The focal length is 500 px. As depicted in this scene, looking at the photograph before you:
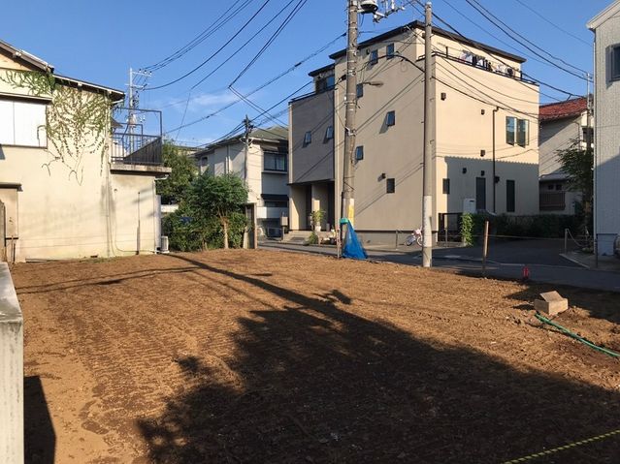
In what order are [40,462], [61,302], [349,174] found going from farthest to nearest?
[349,174] > [61,302] > [40,462]

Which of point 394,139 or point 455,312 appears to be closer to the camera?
point 455,312

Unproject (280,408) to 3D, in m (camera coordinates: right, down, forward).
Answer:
(-0.24, 1.44, 4.11)

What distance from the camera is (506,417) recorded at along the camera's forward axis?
389 cm

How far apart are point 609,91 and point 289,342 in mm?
14535

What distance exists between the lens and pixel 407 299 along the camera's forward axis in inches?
341

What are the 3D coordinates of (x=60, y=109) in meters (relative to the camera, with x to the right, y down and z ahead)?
(-8.17, -4.00, 16.46)

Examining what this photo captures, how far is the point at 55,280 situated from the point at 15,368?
9682mm

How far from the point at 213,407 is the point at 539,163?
3565 centimetres

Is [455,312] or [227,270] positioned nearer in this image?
[455,312]

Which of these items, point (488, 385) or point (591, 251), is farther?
point (591, 251)

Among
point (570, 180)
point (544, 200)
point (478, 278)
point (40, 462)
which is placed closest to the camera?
point (40, 462)

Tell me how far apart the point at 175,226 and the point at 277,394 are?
54.8 ft

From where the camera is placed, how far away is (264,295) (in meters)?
8.93

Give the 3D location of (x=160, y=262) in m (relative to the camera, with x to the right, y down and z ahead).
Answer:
(-4.32, 0.90, 14.53)

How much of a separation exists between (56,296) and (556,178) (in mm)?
30858

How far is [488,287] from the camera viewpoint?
32.9 feet

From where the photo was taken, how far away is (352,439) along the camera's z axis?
11.8 feet

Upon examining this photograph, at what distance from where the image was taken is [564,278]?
36.7 ft

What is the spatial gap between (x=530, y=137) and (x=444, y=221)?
9.02 metres

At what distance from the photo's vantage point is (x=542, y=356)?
5.45 metres

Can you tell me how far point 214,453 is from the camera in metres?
3.39

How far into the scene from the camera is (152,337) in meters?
6.30
